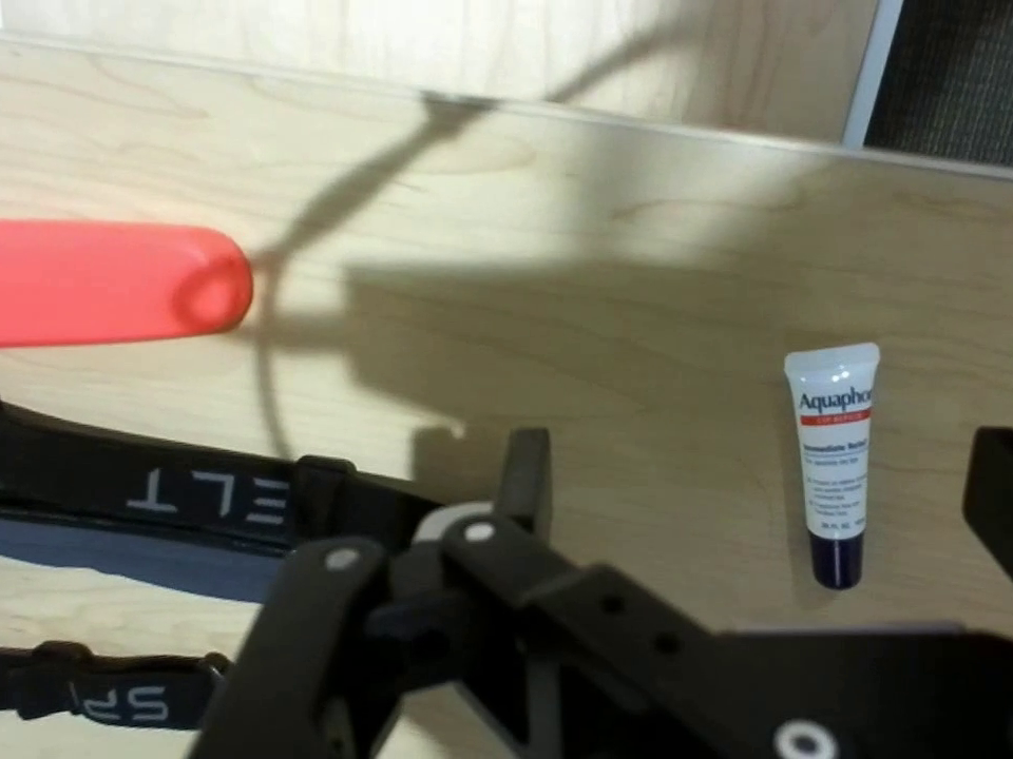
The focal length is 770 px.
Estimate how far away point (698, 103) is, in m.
0.295
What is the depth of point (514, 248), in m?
0.245
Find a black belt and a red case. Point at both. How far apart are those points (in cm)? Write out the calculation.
Black belt: at (191, 490), depth ≈ 26.1 cm
Red case: at (96, 281), depth ≈ 25.1 cm
Offset across the image ≈ 7.4 cm
Depth offset = 26.1 - 25.1 = 1.0 cm
Distance = √(offset across the image² + depth offset²) = √(7.4² + 1.0²) = 7.5 cm
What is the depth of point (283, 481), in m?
0.261
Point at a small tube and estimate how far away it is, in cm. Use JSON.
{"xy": [834, 464], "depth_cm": 24.4}
